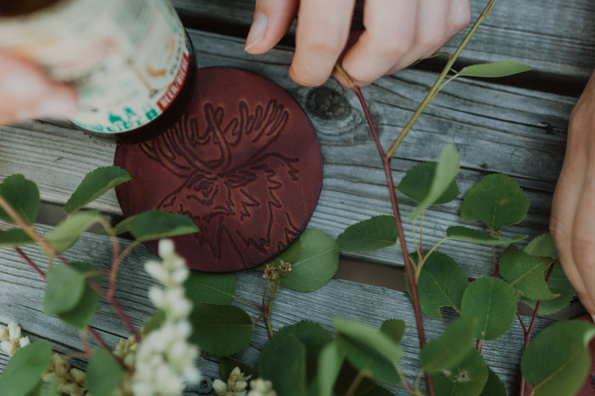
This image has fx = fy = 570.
nearest to cam (the dark red leather coaster near (230,171)|the white flower cluster near (56,365)): The white flower cluster
the dark red leather coaster near (230,171) real width: 10 centimetres
